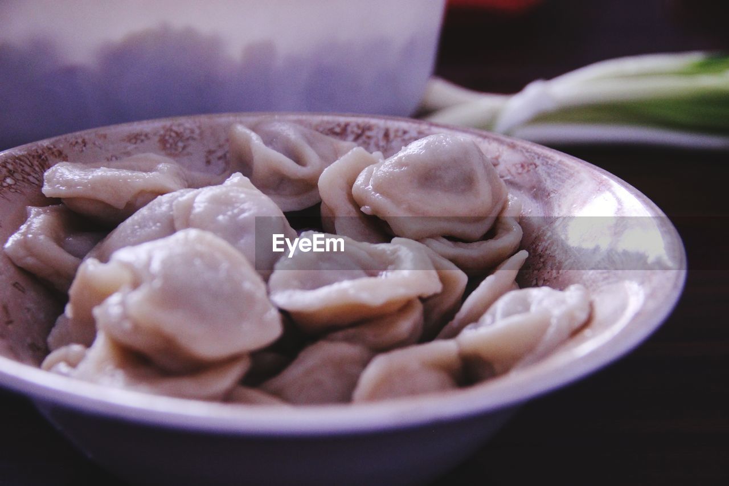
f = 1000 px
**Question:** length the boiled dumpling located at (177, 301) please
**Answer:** About 4.7 cm.

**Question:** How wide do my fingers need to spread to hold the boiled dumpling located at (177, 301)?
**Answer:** About 3.2 cm.

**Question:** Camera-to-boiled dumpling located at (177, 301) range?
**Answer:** About 22.5 cm.

